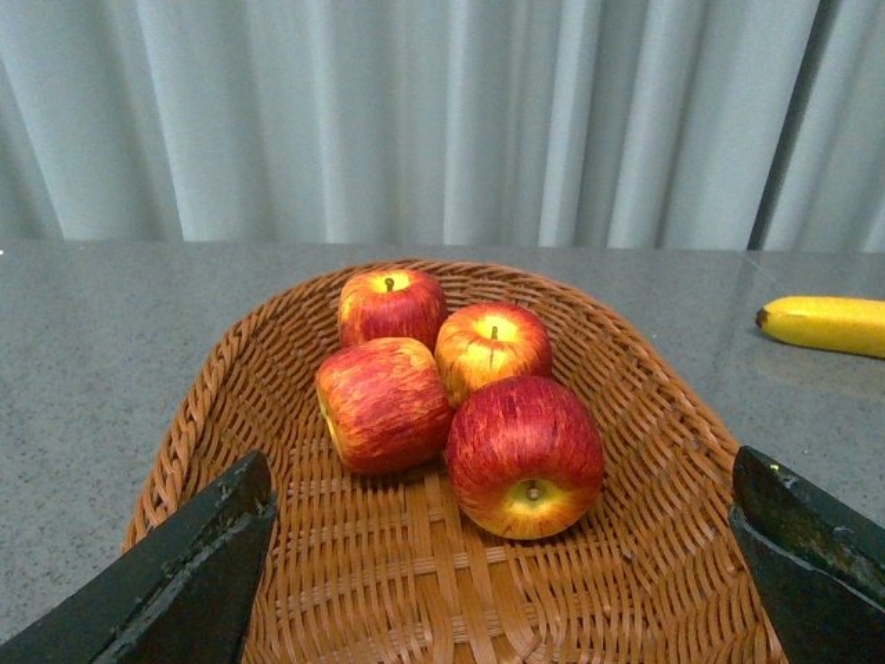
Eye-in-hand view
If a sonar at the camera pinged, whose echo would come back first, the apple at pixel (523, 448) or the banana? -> the apple
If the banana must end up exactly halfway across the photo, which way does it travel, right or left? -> left
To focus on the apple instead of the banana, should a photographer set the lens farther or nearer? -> nearer
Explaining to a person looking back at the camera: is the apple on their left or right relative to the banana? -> right
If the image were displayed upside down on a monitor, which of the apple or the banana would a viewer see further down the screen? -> the banana
